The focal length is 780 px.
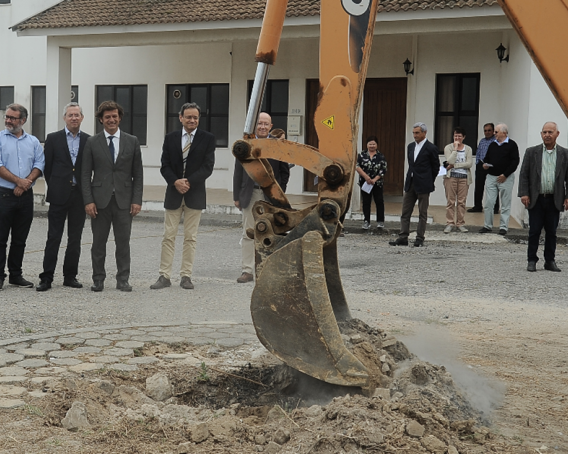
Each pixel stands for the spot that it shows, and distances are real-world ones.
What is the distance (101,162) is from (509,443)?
582cm

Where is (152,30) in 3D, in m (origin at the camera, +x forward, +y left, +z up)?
(18.22, 3.09, 4.62)

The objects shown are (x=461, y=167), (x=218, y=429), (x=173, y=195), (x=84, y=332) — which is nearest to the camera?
(x=218, y=429)

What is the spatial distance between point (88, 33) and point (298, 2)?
5.36m

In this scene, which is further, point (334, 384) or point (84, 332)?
point (84, 332)

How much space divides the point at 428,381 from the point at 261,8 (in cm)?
1411

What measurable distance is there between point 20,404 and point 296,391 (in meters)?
1.68

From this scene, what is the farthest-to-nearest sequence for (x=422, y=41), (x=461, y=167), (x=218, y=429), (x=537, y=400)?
(x=422, y=41) → (x=461, y=167) → (x=537, y=400) → (x=218, y=429)

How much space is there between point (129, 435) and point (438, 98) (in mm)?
15870

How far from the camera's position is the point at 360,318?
24.2 feet

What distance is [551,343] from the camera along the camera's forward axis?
6.57 meters

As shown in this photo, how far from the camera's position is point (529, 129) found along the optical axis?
47.7 feet

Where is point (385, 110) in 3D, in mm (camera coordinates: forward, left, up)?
(19562, -2569, 2936)

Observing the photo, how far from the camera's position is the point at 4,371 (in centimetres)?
537

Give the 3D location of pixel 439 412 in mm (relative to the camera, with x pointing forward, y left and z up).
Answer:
(4309, -863, -1029)

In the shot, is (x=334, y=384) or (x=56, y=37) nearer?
(x=334, y=384)

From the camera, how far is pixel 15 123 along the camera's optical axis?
8.87m

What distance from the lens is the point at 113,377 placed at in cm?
529

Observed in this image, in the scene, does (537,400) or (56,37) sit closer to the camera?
(537,400)

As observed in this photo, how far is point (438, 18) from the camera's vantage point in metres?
15.4

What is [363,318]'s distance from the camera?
7383mm

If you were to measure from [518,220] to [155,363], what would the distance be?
37.4 ft

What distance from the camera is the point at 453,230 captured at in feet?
48.7
